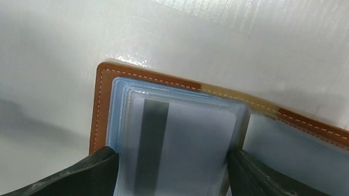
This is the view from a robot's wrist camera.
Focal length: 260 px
Relative to my fingers, the striped card at (x=149, y=163) is on my left.
The camera is separated from the striped card at (x=149, y=163) by 15.2 cm.
